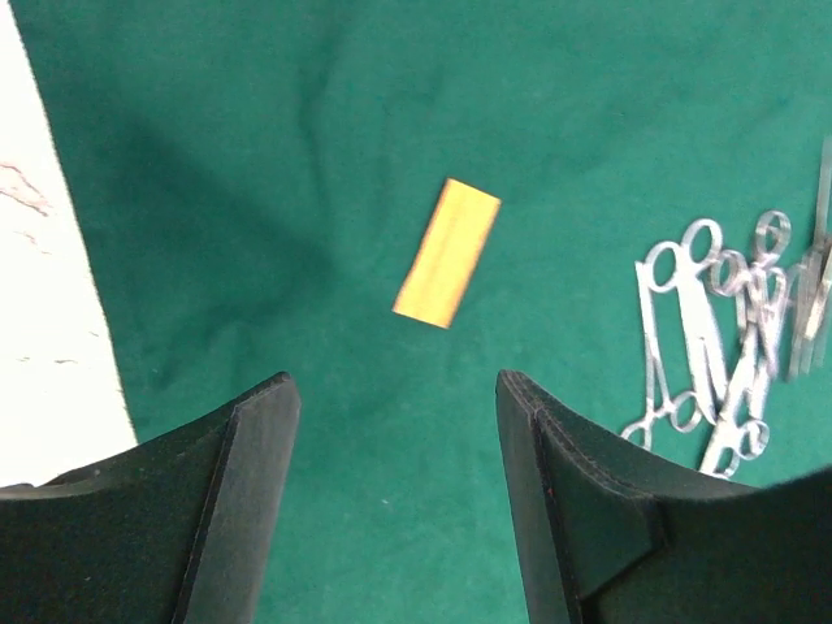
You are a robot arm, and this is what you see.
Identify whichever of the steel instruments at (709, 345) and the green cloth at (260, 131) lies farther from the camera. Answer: steel instruments
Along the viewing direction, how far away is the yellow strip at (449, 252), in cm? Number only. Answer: 21.4
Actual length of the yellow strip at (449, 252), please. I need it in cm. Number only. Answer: 5.9
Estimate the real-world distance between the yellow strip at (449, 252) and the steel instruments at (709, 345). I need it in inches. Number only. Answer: 7.5
